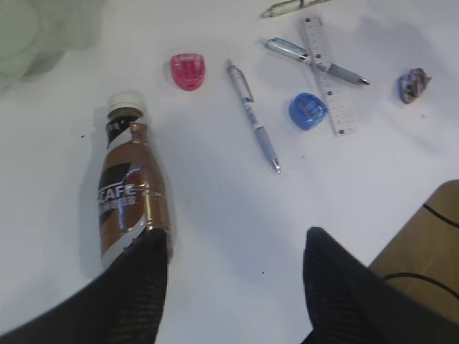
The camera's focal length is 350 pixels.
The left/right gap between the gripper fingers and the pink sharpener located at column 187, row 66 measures 51 mm to the left.
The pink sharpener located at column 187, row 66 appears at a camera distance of 388 mm.
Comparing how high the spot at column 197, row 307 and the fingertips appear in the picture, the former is lower.
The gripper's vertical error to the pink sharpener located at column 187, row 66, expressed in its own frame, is 30 mm up.
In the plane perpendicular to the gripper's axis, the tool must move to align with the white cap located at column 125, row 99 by 103 mm to the left and 6 mm up.
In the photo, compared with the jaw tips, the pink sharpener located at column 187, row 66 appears higher.
